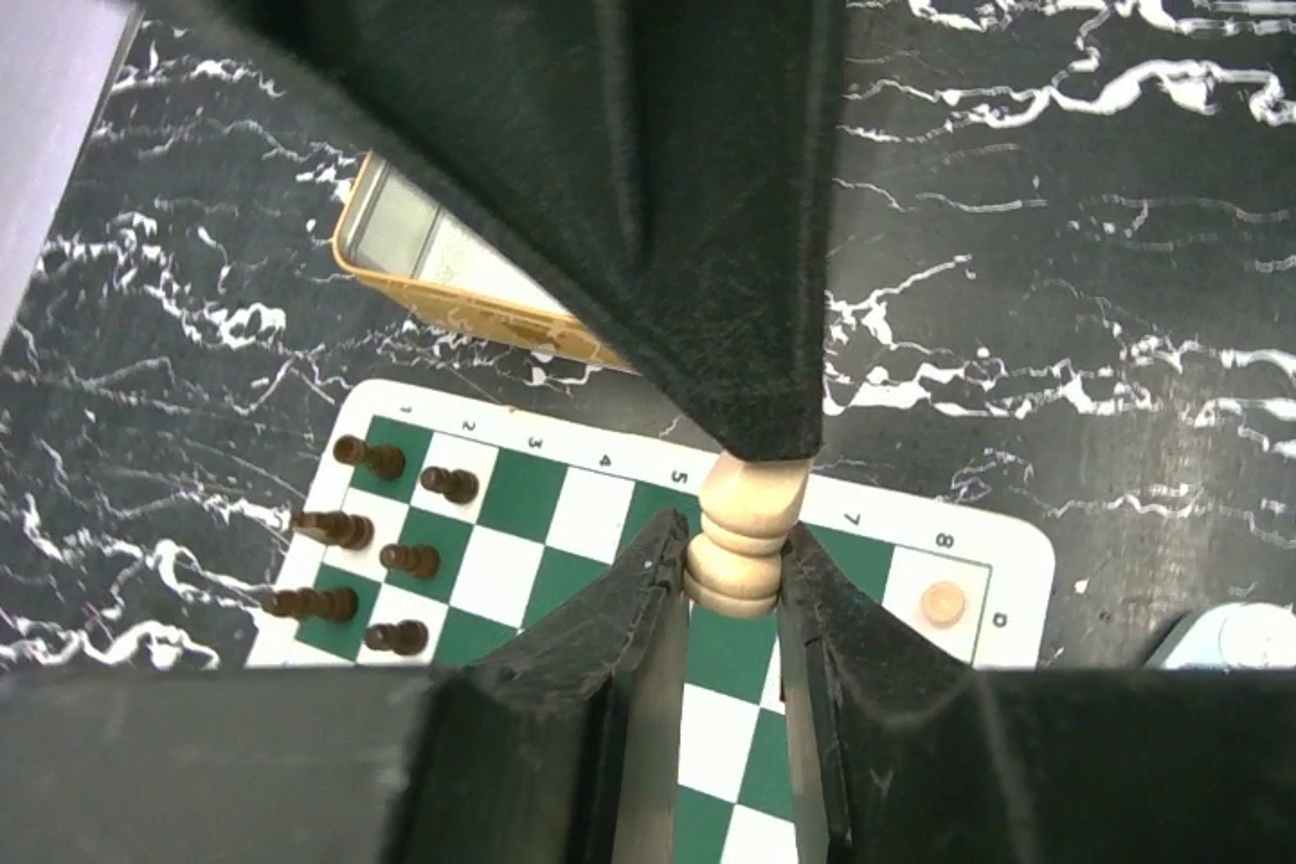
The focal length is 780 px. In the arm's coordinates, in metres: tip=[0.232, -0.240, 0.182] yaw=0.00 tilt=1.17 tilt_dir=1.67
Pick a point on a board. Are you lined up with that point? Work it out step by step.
Board: at (576, 481)
Where the gripper would land, going straight down: (835, 599)
Error right in the image ≈ -0.111 m
Error up in the image ≈ 0.053 m
Image right, in the arm's axes = (cos(yaw), sin(yaw)) = (cos(0.00), sin(0.00)) = (1.000, 0.000)
Image up, in the arm's axes = (-sin(yaw), cos(yaw)) = (0.000, 1.000)
Move = error right * image right + error up * image up = -0.111 * (1.000, 0.000) + 0.053 * (0.000, 1.000) = (-0.111, 0.053) m
Target = tip + move = (0.232, -0.240) + (-0.111, 0.053) = (0.121, -0.187) m
Distance to move = sqrt((-0.111)^2 + 0.053^2) = 0.123 m
Lined up (within 0.02 m)? 0.123 >= 0.02, so no
